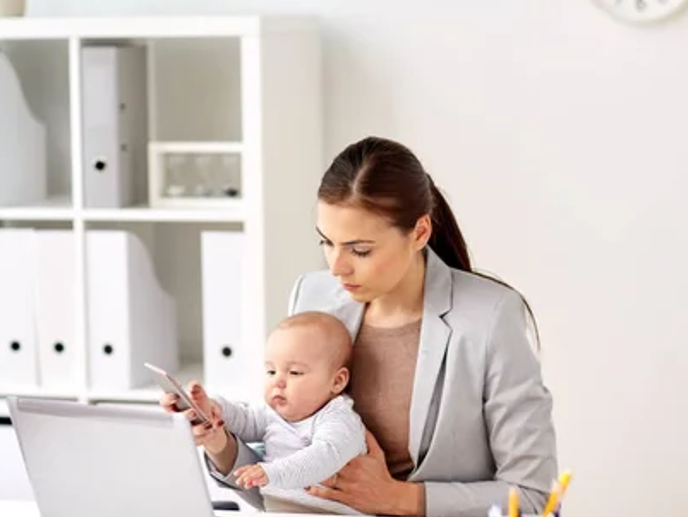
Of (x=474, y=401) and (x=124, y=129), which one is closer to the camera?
(x=474, y=401)

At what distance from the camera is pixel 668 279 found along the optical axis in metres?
3.74

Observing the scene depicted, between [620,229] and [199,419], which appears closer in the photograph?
[199,419]

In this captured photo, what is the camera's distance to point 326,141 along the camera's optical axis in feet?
12.8

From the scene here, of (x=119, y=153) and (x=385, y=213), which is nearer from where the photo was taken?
(x=385, y=213)

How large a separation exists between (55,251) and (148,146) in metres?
0.35

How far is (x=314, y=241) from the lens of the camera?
12.3ft

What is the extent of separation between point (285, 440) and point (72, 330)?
4.20 ft

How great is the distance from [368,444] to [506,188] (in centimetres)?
136

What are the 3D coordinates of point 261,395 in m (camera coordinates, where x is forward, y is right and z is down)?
(3.57, -0.20, 0.34)

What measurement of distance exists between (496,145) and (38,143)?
4.02 ft

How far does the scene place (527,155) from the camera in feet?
12.4

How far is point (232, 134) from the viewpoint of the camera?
13.0 ft

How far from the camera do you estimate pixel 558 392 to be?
3833 mm

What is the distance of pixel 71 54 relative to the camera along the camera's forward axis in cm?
362

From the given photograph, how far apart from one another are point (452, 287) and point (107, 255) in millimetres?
1220

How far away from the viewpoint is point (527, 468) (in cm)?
259

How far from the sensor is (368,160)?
8.54 feet

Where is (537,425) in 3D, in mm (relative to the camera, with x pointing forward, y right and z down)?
(2612, 348, 299)

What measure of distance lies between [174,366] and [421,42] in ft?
3.52

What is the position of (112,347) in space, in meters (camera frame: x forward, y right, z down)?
(3.67, -0.58, 0.23)
